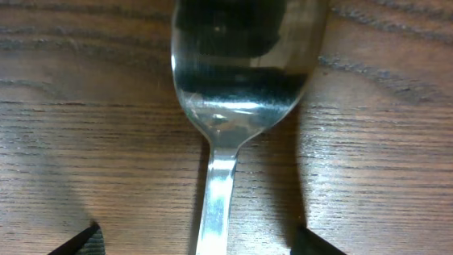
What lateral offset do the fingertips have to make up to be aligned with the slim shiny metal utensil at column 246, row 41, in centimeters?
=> 1.1 centimeters right
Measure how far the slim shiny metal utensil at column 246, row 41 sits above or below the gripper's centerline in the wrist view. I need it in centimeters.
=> 6.8 centimeters up
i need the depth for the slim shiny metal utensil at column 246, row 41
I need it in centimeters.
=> 5.6 centimeters
